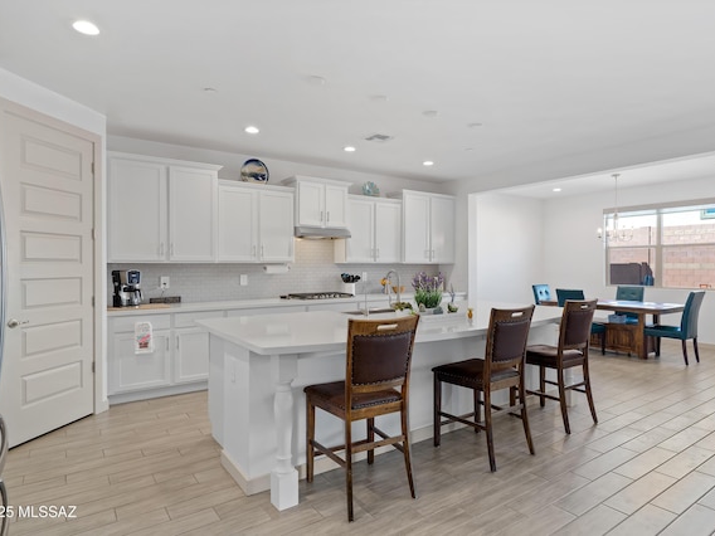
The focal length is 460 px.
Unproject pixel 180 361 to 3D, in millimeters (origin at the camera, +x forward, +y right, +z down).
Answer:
(4669, -1760, 935)

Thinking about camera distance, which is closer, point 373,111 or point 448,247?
point 373,111

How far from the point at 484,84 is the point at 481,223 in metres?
5.39

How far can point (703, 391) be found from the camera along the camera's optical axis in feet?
15.2

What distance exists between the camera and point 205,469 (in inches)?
117

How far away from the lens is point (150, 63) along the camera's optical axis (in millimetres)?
3173

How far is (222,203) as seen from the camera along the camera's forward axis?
5252 millimetres

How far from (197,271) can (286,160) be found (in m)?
1.80

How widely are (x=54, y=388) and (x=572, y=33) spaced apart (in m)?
4.45

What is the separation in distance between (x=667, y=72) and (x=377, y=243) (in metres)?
3.99

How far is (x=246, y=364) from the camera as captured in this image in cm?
267

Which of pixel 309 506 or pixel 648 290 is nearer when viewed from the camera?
pixel 309 506

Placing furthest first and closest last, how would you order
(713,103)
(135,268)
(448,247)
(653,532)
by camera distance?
1. (448,247)
2. (135,268)
3. (713,103)
4. (653,532)

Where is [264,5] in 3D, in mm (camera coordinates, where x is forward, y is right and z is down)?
(2469, -489, -1392)

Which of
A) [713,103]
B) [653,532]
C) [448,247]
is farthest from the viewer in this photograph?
[448,247]

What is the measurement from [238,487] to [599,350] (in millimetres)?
6127

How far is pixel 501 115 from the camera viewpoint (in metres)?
4.16

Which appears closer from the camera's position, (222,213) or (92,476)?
(92,476)

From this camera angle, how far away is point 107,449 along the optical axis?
3353mm

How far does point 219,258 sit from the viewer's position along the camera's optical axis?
17.2 feet

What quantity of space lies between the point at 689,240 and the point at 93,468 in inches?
338

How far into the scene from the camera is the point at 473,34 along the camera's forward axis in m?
2.73

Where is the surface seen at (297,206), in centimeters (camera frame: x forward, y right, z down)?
(573, -73, -75)
